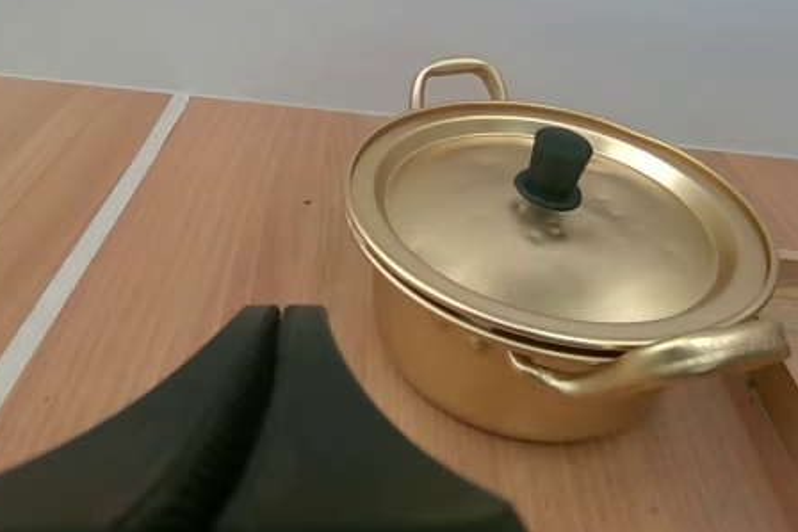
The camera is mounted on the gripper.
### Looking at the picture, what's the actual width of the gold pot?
6.1 inches.

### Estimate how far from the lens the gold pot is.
9.6 inches.

